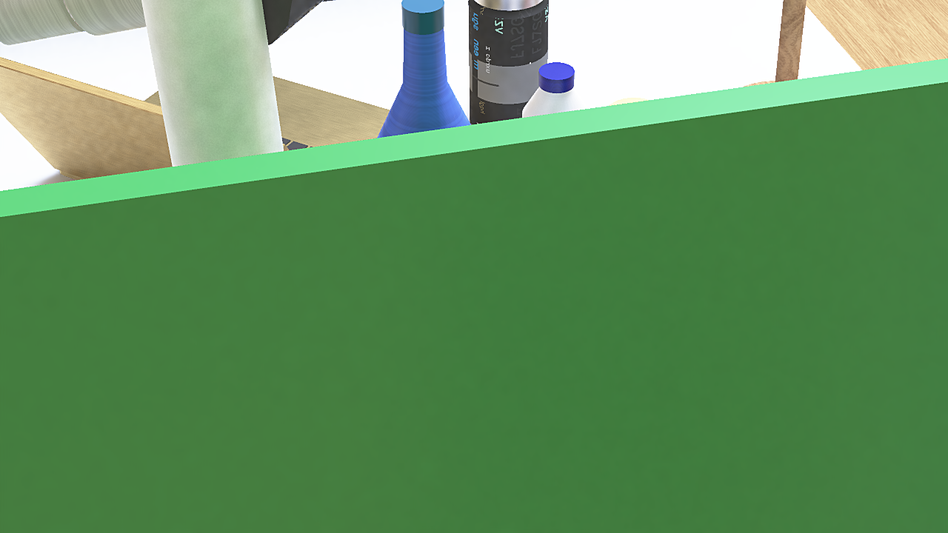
The spot at (934, 473) — depth (metres)? Roughly is fine. Leave out the unit.
1.0
Does the spot at (161, 78) lie farther from the camera than the spot at (300, 127)? Answer yes or no.
no
Tell me the distance between the camera and the spot at (322, 137). Use metres. Roughly is fine. Leave out the unit.
1.7
The spot at (396, 128) vs the spot at (335, 135), which is nearer the lens?
spot at (396, 128)
